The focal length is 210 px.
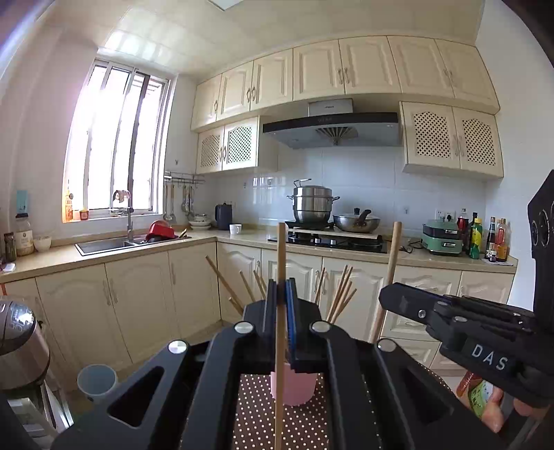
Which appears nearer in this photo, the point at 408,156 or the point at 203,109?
the point at 408,156

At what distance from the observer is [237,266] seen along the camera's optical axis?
136.5 cm

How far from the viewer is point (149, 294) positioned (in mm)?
1002

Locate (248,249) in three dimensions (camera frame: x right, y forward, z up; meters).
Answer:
(-0.183, 1.304, -0.105)

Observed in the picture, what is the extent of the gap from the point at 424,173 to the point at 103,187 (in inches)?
90.25

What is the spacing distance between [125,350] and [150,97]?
6.456ft

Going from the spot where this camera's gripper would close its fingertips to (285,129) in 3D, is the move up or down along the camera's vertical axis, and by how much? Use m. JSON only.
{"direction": "up", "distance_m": 0.675}

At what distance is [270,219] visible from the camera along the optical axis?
178.0 cm

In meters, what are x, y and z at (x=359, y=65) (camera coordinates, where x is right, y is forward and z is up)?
(0.504, 0.948, 1.035)

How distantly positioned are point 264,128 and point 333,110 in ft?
1.544

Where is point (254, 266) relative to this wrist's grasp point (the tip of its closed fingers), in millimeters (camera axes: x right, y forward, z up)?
(-148, 1168, -177)

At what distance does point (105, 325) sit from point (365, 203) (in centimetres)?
179.0

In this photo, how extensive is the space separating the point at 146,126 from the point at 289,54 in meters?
1.308

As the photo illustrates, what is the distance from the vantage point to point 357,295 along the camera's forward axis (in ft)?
3.294

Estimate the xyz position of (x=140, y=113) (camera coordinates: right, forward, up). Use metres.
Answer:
(-1.168, 1.309, 1.006)

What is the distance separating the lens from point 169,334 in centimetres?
111.2

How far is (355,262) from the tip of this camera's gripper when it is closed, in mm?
950

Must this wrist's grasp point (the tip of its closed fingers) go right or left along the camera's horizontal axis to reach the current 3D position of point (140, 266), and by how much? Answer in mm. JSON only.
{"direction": "left", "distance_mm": 735}

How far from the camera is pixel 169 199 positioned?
1645mm

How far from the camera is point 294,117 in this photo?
1.440 m

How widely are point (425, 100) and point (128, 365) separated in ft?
7.673

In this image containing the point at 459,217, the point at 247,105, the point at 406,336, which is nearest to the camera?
the point at 406,336

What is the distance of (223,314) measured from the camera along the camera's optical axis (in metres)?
1.502

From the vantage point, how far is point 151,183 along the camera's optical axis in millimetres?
1573

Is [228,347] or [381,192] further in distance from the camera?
[381,192]

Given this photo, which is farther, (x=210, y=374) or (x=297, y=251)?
(x=297, y=251)

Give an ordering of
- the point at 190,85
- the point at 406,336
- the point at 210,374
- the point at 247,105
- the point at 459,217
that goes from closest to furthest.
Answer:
1. the point at 210,374
2. the point at 406,336
3. the point at 459,217
4. the point at 247,105
5. the point at 190,85
